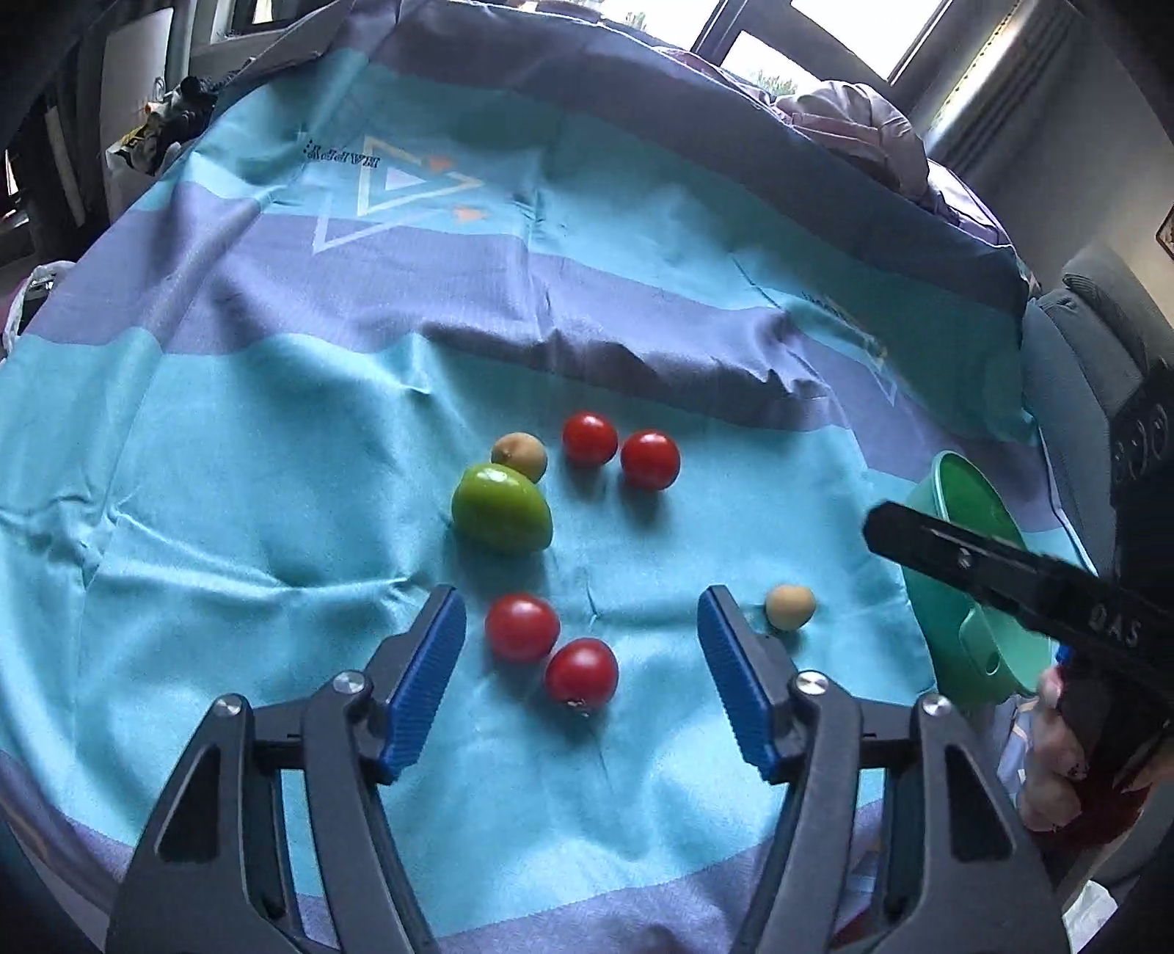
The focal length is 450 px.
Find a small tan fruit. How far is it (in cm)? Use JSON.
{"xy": [520, 456], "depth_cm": 19.8}
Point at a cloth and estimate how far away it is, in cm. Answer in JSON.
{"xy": [221, 470], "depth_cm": 15.5}
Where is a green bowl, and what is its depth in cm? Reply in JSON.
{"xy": [954, 486], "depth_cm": 29.5}
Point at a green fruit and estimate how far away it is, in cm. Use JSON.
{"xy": [500, 508], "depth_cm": 17.3}
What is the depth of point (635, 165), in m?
0.41
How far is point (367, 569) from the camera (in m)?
0.14
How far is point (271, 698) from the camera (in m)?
0.12
